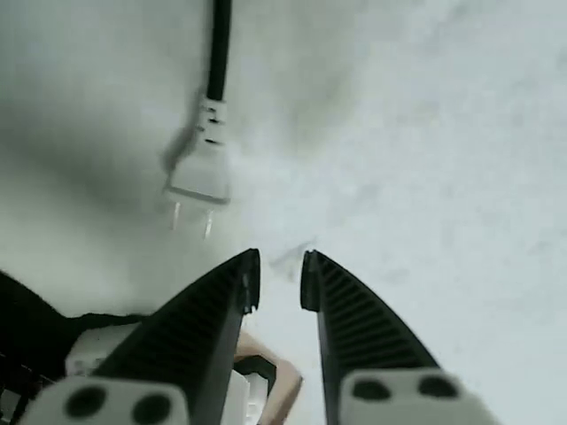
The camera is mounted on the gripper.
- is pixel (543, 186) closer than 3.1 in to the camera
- no
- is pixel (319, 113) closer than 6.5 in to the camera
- yes
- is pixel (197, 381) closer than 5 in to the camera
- yes
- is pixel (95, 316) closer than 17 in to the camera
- yes
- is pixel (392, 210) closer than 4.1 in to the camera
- no
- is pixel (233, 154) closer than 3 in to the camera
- no
